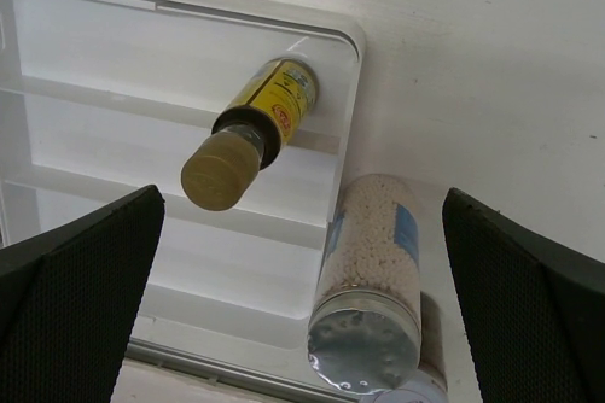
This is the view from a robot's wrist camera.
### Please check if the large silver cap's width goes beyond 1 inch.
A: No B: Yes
B: Yes

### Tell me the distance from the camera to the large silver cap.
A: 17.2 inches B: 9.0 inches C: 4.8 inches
B: 9.0 inches

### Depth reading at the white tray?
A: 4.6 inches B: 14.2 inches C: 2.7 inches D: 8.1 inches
B: 14.2 inches

